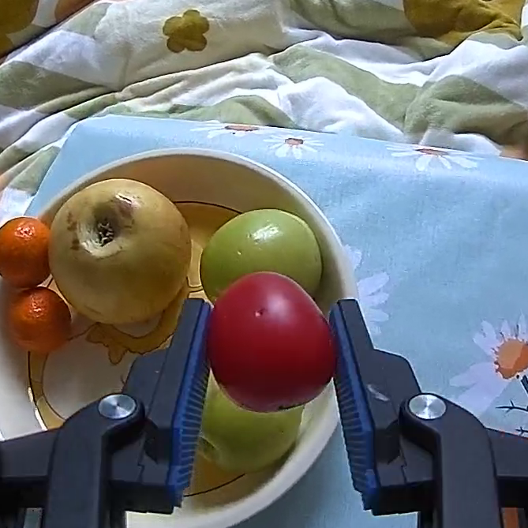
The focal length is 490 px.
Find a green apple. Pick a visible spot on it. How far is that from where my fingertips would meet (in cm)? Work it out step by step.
Where the fingertips would meet: at (270, 327), depth ≈ 12.9 cm
Green apple: at (258, 240), depth ≈ 20.4 cm
Ahead = object depth − fingertip depth = 20.4 − 12.9 = 7.5 cm
Right of the fingertips ≈ -0.4 cm
Down from the fingertips ≈ -1.7 cm
Total distance = √(ahead² + right² + down²) = √(7.5² + (-0.4)² + (-1.7)²) = 7.7 cm
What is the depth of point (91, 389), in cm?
22.8
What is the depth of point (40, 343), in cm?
22.4
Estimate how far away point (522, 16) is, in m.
0.52
